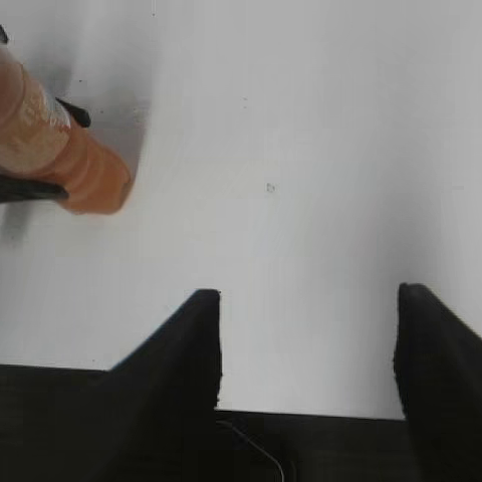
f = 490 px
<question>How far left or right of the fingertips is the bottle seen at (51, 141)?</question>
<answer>6.2 inches left</answer>
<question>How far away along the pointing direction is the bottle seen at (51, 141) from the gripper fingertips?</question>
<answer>8.3 inches</answer>
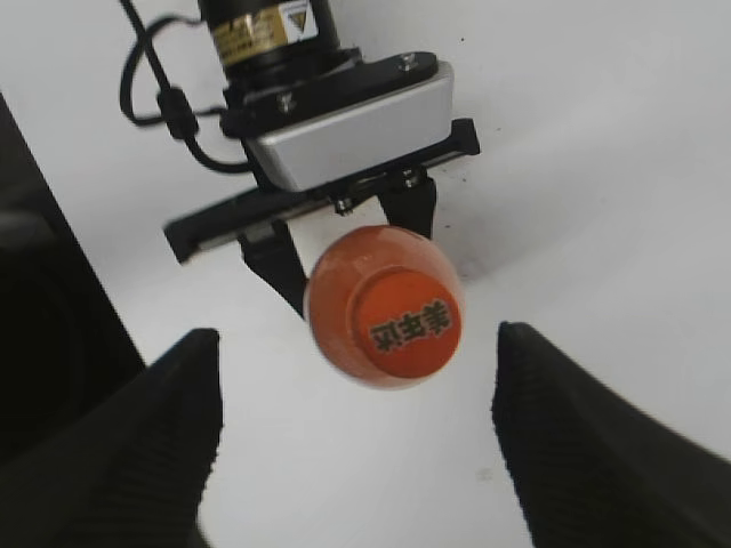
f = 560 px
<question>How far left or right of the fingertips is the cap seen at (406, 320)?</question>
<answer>0.5 inches right</answer>
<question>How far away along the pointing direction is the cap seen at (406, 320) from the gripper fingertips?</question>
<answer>1.0 inches</answer>
